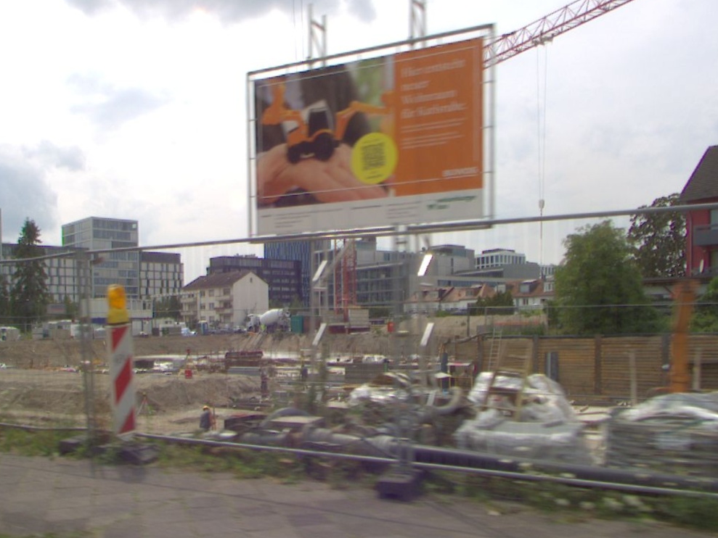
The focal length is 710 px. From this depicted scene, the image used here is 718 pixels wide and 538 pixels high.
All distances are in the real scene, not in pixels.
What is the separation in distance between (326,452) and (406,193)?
349 cm

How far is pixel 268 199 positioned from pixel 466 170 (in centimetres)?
252

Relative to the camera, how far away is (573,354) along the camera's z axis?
3845 centimetres

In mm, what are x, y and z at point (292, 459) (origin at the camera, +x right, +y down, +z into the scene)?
(-586, 1594, 6076)

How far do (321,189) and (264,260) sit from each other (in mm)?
2946

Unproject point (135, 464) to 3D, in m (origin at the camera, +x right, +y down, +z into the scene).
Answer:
(-2.08, 1.75, 6.34)

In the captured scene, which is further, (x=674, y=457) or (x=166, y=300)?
(x=166, y=300)

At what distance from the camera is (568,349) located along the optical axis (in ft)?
127

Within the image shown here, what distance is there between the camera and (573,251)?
132ft

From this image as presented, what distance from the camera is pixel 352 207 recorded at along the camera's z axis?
8732mm

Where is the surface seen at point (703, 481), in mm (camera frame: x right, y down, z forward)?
(2742, 1654, 5993)

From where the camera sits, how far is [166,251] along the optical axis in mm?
6623

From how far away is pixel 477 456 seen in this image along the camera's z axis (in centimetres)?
548

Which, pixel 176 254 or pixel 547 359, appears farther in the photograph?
pixel 547 359

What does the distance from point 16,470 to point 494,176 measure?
5689 mm

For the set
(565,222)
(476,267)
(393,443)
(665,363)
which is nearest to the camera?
(565,222)

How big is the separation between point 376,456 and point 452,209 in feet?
11.1

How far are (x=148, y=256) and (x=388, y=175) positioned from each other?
3177 mm

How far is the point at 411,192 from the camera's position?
844cm

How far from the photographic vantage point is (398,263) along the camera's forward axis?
220 inches

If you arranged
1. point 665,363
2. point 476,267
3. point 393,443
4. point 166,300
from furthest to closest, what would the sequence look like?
point 665,363 → point 166,300 → point 393,443 → point 476,267

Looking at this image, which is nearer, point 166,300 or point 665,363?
point 166,300

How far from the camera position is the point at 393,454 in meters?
5.72
